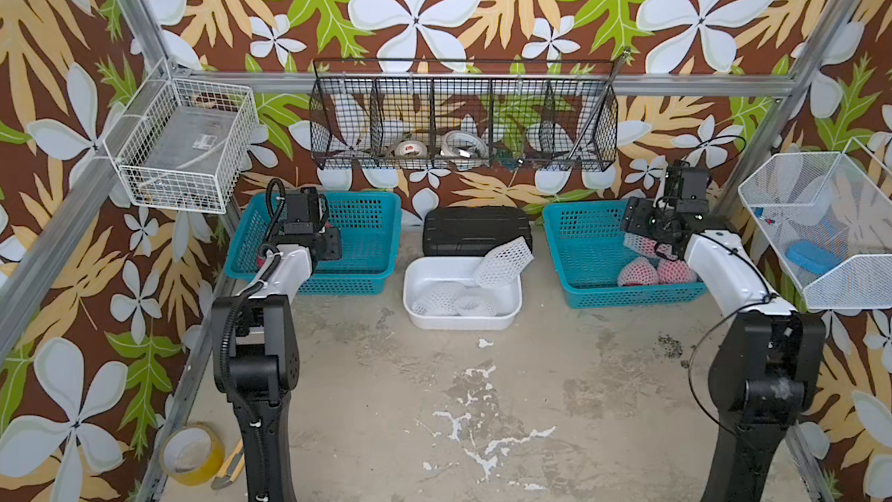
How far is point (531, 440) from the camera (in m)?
0.901
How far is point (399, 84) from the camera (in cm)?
93.6
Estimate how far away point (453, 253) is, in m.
1.121
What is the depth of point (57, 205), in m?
0.686
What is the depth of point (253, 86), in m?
0.930
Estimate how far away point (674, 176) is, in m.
0.784
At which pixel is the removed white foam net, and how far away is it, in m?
(442, 300), 1.010 m
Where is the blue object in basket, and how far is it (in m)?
(803, 254), 0.807 m
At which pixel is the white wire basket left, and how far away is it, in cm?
(176, 143), 87.1 cm
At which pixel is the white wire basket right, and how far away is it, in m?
(847, 233), 0.836 m
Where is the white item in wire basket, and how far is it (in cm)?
(458, 143), 101.0 cm
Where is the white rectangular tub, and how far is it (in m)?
(449, 298), 1.014 m
